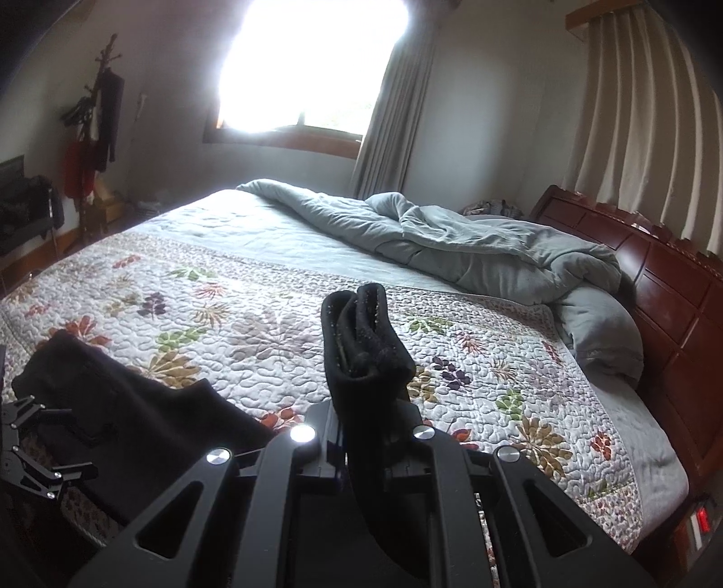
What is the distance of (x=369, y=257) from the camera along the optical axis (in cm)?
101.3

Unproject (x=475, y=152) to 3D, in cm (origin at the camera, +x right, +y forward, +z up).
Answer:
(89.6, 183.2, 123.8)

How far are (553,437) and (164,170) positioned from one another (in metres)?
3.19

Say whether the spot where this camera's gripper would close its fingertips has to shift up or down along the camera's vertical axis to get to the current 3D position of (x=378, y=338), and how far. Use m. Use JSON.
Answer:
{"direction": "up", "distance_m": 0.025}

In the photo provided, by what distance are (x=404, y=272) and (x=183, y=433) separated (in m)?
0.82

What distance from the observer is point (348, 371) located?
96 millimetres

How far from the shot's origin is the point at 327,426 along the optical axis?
87 millimetres

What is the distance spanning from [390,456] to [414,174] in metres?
2.14

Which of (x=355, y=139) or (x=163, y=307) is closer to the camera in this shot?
(x=163, y=307)

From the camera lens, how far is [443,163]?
1866 millimetres

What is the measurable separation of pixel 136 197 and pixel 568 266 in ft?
11.56

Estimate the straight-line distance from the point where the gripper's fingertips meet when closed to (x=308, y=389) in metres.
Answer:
0.28

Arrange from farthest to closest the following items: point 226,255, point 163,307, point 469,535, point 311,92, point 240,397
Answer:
point 311,92 > point 226,255 > point 163,307 > point 240,397 > point 469,535

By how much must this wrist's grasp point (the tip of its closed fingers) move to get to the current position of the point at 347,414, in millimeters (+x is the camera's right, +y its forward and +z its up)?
(-6, -40, 1)

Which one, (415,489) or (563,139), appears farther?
(563,139)

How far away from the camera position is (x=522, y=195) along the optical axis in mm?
1882

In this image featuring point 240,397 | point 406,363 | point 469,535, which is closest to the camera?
point 469,535

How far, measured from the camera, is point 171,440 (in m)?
0.24

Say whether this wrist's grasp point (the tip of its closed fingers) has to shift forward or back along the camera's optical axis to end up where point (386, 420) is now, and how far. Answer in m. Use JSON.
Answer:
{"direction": "back", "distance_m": 0.041}

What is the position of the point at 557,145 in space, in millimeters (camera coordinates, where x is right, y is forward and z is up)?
(1456, 1421, 1212)

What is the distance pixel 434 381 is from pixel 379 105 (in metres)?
1.96

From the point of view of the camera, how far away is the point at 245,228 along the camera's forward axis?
3.347 ft

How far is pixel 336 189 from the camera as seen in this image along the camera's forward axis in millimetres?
2023

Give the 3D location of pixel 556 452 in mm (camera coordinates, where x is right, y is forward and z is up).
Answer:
(320, 328, -239)

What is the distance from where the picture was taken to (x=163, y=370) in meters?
0.33

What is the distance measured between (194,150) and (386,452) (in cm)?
279.8

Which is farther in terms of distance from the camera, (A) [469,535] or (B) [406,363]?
(B) [406,363]
